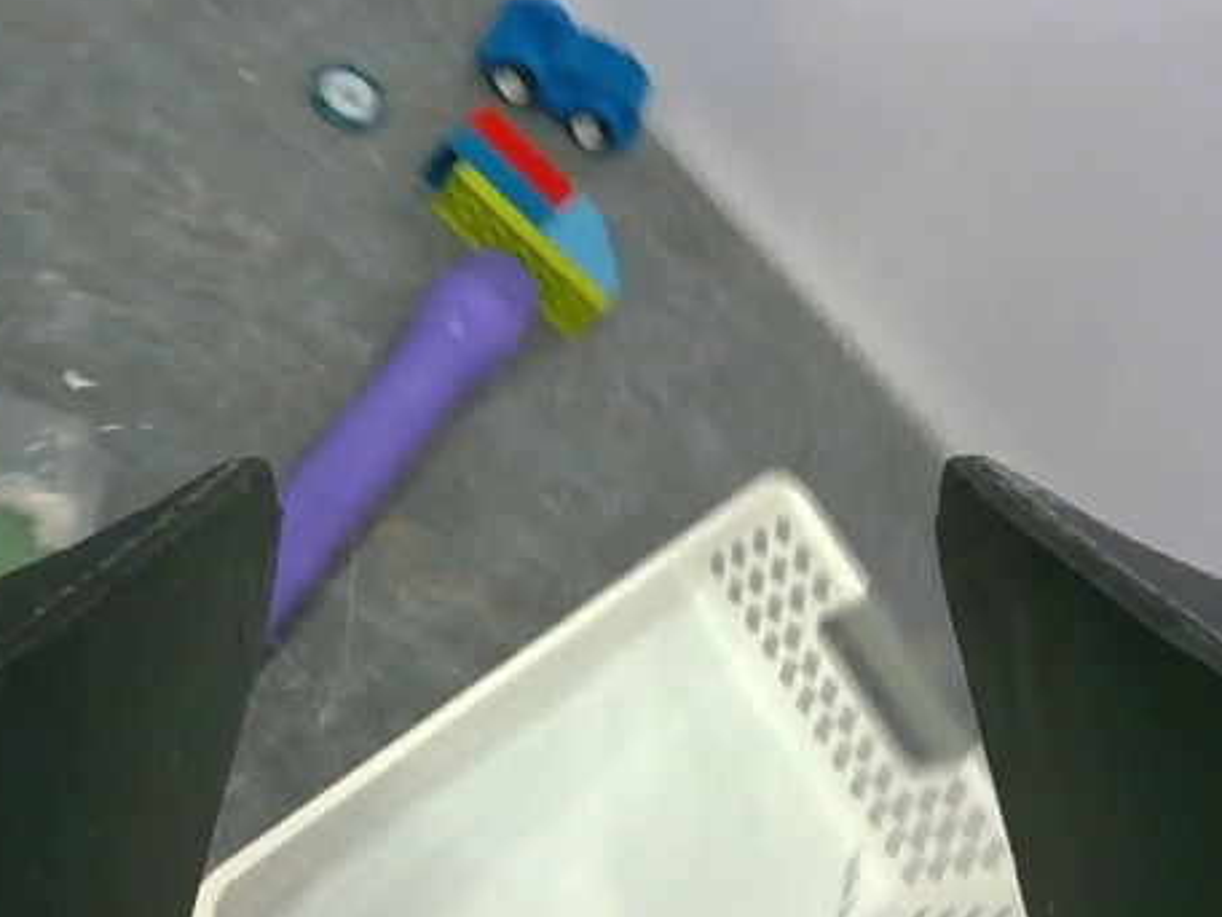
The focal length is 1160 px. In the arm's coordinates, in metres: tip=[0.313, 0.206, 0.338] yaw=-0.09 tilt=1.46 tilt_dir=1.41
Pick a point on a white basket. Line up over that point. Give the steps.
White basket: pixel (652, 819)
Spot straight below the gripper: (116, 834)
Offset right in the image ≈ 0.209 m
Offset up in the image ≈ 0.023 m
Image right, in the arm's axes = (cos(yaw), sin(yaw)) = (cos(-0.09), sin(-0.09)) = (0.996, -0.090)
Image up, in the arm's axes = (-sin(yaw), cos(yaw)) = (0.090, 0.996)
Move = offset right × image right + offset up × image up = 0.209 × (0.996, -0.090) + 0.023 × (0.090, 0.996) = (0.210, 0.004) m
Target = tip + move = (0.313, 0.206) + (0.210, 0.004) = (0.523, 0.210) m
Length of the move = √(0.210² + 0.004²) = 0.210 m
Already lined up (within 0.02 m)? 0.210 ≥ 0.02, so no
